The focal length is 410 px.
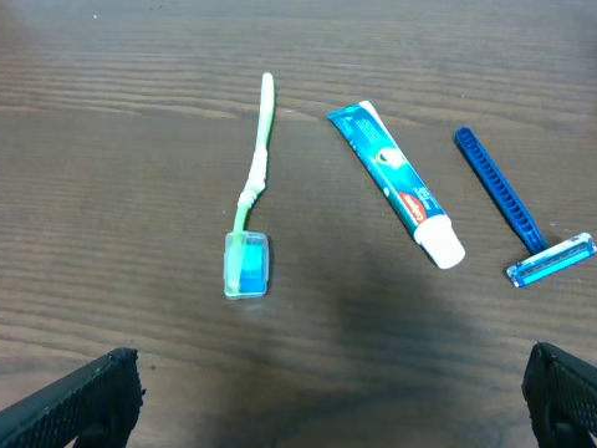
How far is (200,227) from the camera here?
9.81 inches

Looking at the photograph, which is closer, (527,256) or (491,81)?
(527,256)

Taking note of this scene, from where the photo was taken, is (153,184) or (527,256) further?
(153,184)

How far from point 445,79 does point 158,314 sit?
0.27m

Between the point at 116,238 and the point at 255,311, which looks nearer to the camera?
the point at 255,311

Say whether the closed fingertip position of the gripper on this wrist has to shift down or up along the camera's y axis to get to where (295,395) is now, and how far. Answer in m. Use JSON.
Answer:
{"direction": "down", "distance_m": 0.047}

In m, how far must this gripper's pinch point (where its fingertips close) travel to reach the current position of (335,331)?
0.11

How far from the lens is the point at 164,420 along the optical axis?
0.19 meters

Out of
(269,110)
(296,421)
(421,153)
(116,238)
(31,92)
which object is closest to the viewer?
(296,421)

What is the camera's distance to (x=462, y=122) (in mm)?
285

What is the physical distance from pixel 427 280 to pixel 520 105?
0.17m

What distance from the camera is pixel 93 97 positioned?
32.9 centimetres

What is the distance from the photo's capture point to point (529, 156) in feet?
0.86

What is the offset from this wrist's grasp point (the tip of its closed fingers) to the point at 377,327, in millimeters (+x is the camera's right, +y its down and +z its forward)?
(36, 19, 110)

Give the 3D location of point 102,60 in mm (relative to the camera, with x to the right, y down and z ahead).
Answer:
(-169, -142, 359)

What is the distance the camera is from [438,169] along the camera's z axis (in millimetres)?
262

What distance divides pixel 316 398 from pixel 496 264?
12.3 cm

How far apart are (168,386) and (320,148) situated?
6.78 inches

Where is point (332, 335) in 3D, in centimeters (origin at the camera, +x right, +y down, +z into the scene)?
(1.8, 5.7, 20.5)

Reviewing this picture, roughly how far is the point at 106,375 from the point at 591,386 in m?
0.09

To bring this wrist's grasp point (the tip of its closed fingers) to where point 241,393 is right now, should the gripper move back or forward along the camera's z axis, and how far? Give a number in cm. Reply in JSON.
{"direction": "forward", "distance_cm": 9.7}

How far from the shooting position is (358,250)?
0.758ft

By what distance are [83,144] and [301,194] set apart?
0.17m

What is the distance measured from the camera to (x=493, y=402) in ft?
0.59

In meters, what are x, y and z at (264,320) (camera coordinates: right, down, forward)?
(-0.018, 0.050, 0.212)

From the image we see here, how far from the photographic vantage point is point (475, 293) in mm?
211

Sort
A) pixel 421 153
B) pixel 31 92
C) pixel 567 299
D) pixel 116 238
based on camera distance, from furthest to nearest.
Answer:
pixel 31 92 > pixel 421 153 > pixel 116 238 > pixel 567 299
